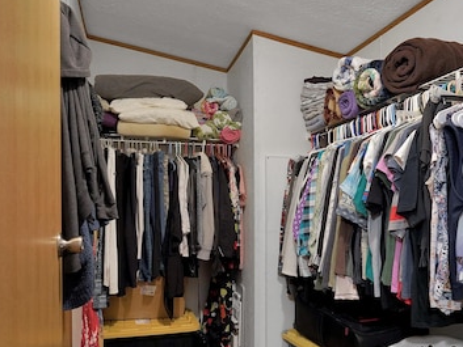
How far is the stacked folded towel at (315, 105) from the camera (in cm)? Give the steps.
Edges: (318, 76), (310, 133)
Actual size ≈ 37.4 cm
Apparent size = √((318 − 310)² + (133 − 76)²) = 58 px
Focal length ≈ 350 px
Distance from the camera = focal length × actual size ÷ apparent size = 350 × 37.4 ÷ 58 = 225.7 cm
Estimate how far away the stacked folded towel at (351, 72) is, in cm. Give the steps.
Edges: (359, 56), (335, 89)
Actual size ≈ 21.7 cm
Apparent size = √((359 − 335)² + (89 − 56)²) = 41 px
Distance from the camera = focal length × actual size ÷ apparent size = 350 × 21.7 ÷ 41 = 185.2 cm
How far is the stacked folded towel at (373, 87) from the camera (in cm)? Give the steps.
Edges: (371, 60), (371, 107)
Actual size ≈ 23.4 cm
Apparent size = 107 − 60 = 47 px
Distance from the camera = focal length × actual size ÷ apparent size = 350 × 23.4 ÷ 47 = 174.3 cm
